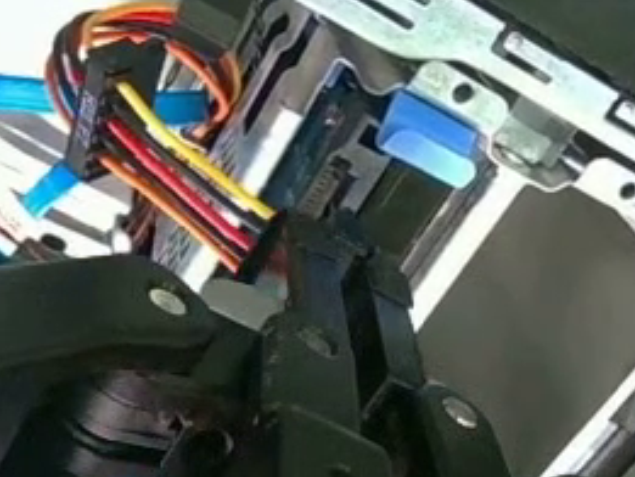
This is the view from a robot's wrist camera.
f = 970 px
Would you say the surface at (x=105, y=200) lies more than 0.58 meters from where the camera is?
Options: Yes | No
No
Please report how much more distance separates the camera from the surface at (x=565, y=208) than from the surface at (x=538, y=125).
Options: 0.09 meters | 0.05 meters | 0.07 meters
0.09 meters
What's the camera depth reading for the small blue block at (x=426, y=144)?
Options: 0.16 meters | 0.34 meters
0.16 meters
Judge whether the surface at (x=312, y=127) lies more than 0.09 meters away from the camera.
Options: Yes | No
Yes
